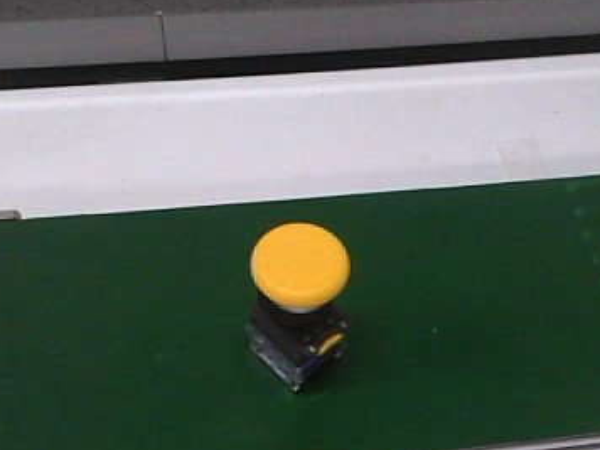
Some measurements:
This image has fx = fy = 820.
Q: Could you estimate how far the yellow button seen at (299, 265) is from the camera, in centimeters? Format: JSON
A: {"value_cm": 31.6}
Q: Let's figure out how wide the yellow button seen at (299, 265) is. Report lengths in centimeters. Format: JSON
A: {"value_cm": 3.8}
